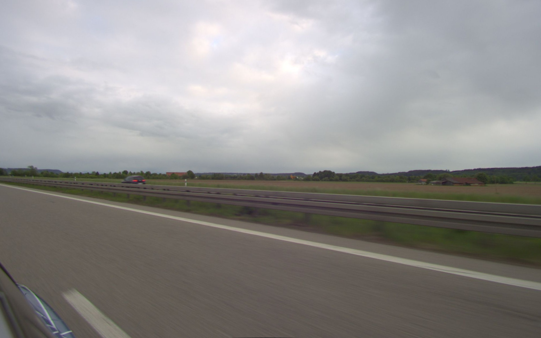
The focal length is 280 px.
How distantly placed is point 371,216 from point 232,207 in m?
5.92

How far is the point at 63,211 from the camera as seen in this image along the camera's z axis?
11.3 metres

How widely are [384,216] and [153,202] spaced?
10836 mm

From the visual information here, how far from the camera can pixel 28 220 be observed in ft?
30.1

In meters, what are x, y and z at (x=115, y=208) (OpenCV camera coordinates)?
(-6.50, 1.71, 12.16)

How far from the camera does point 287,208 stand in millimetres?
7874

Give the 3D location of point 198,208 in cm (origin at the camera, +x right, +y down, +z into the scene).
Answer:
(-279, 162, 1156)

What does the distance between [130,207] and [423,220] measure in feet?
38.3

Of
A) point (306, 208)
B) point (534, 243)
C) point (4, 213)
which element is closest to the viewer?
point (534, 243)

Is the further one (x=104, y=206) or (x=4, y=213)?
(x=104, y=206)

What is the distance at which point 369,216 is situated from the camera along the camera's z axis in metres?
6.41

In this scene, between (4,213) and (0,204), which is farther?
(0,204)

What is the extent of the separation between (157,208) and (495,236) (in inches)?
451

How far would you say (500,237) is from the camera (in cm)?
602

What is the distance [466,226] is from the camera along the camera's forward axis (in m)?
5.20

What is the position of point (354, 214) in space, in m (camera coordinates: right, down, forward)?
(2.08, 1.07, 6.65)

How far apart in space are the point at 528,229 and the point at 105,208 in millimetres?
13376

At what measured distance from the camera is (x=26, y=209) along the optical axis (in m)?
12.0

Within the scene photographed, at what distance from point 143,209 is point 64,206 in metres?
4.67

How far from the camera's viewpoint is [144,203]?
1341cm

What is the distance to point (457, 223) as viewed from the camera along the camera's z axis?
5.33 metres

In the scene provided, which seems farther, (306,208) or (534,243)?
(306,208)

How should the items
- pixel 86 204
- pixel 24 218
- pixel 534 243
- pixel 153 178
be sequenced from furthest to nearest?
pixel 153 178
pixel 86 204
pixel 24 218
pixel 534 243
